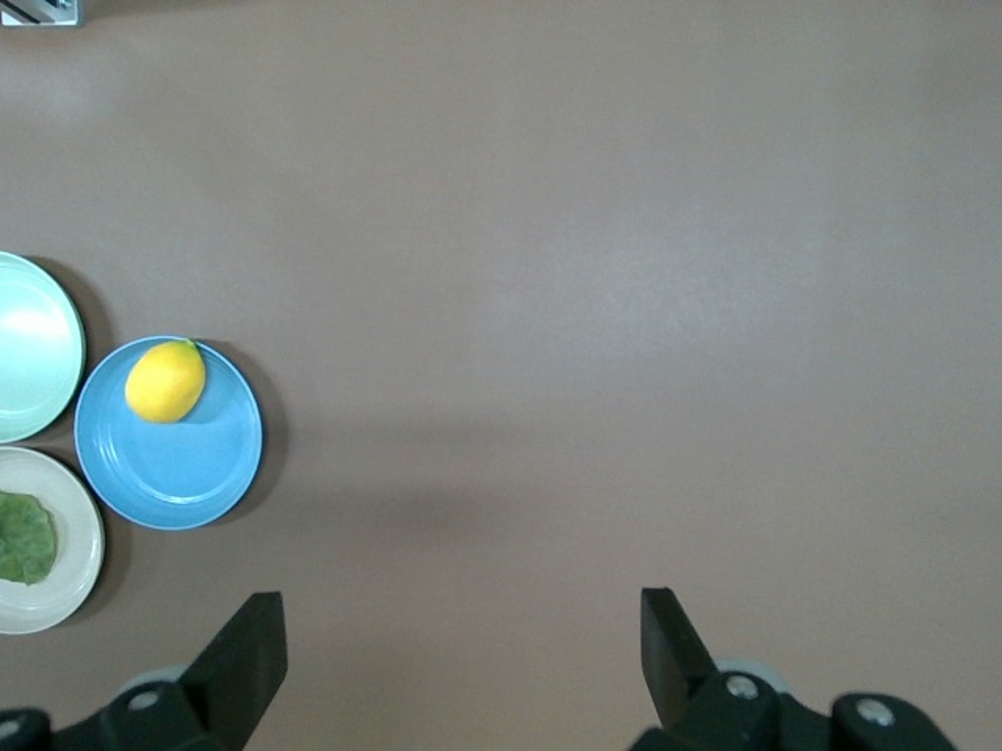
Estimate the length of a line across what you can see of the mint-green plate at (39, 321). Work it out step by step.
True span: about 16.4 cm
Edges: (42, 269), (42, 429)
Span in pixels = 429 - 269 = 160 px
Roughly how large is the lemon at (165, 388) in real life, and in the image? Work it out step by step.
True span: about 7.7 cm
Edges: (165, 341), (165, 421)
Span in pixels = 421 - 341 = 80 px
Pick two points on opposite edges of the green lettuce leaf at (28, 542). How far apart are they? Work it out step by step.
True span: about 9.6 cm
Edges: (28, 495), (28, 584)
Span in pixels = 584 - 495 = 89 px
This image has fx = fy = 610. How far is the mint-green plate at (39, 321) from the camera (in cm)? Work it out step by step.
Distance = focal length * true span / span in pixels = 610 * 16.4 / 160 = 62.5 cm
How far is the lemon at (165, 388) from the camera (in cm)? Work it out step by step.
Distance = focal length * true span / span in pixels = 610 * 7.7 / 80 = 58.7 cm
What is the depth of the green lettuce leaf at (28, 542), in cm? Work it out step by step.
Distance = focal length * true span / span in pixels = 610 * 9.6 / 89 = 65.8 cm
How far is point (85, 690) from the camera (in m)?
0.652
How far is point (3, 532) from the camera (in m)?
0.638
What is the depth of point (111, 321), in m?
0.629
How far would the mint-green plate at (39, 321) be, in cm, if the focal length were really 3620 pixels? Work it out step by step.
Distance = focal length * true span / span in pixels = 3620 * 16.4 / 160 = 371.0 cm
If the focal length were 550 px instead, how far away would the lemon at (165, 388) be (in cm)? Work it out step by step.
Distance = focal length * true span / span in pixels = 550 * 7.7 / 80 = 52.9 cm
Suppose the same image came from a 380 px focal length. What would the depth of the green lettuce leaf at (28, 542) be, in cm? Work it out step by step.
Distance = focal length * true span / span in pixels = 380 * 9.6 / 89 = 41.0 cm
